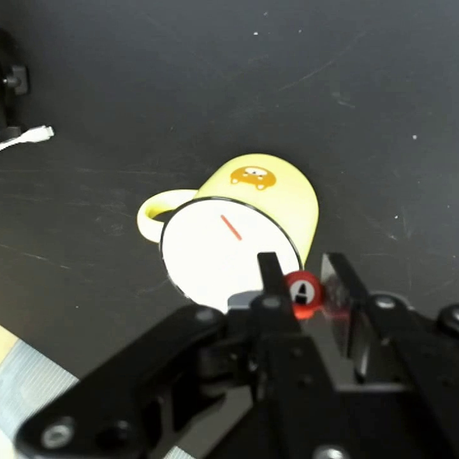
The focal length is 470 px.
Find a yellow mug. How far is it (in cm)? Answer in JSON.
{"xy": [250, 214], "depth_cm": 27.2}
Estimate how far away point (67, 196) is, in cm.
43.4
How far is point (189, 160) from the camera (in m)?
0.368
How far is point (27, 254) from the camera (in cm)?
50.1
